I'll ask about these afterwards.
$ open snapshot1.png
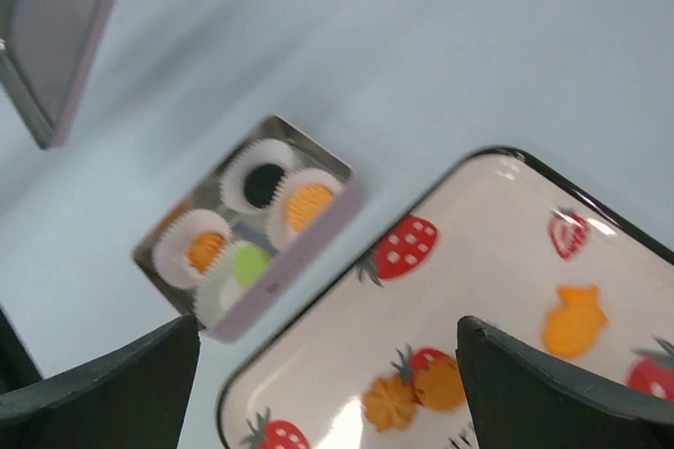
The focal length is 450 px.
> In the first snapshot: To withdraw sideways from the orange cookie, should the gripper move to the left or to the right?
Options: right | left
left
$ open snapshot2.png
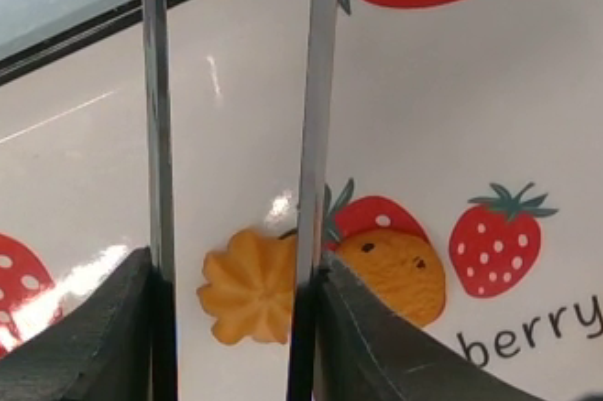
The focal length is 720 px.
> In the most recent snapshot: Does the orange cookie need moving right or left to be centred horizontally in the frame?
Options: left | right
left
